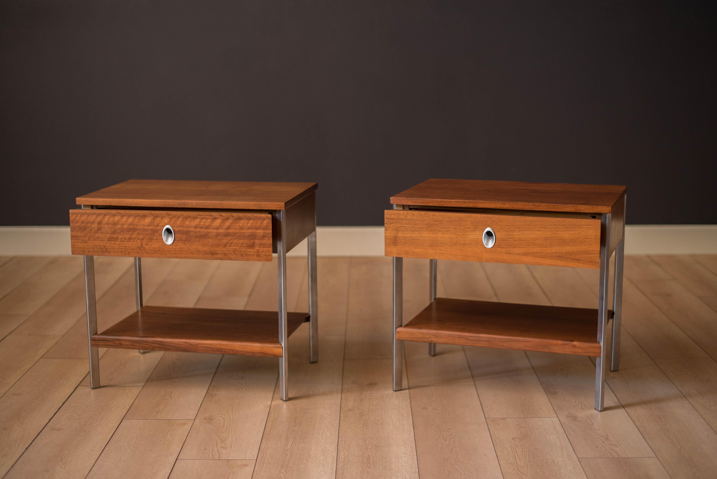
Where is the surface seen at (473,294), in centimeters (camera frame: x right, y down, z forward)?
(46, 22, 267)

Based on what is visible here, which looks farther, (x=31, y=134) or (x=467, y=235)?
(x=31, y=134)

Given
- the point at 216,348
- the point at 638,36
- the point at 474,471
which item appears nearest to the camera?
the point at 474,471

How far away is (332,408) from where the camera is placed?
5.47 ft

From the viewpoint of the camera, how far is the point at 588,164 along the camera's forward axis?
3215 millimetres

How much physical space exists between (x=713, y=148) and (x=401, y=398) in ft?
7.54

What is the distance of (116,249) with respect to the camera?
1.63 m

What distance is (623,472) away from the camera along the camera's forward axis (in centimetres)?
136

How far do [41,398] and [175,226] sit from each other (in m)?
0.59

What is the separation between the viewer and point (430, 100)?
3.20 metres

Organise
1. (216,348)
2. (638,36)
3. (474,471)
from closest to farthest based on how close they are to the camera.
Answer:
(474,471) < (216,348) < (638,36)

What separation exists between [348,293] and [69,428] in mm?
1322

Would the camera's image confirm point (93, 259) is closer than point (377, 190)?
Yes

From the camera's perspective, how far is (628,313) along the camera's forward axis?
2.39m

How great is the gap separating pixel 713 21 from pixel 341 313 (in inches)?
86.3

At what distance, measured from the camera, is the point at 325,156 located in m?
3.27

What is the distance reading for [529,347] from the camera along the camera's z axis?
1.61 meters

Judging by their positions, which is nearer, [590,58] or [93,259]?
[93,259]

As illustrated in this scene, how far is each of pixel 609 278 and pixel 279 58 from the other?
1805 mm

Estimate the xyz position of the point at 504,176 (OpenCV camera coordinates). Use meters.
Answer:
(0.70, -0.30, 3.24)

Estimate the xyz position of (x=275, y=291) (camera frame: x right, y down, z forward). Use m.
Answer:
(-0.33, 0.21, 2.71)

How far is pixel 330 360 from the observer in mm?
1984

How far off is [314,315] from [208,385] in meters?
0.35
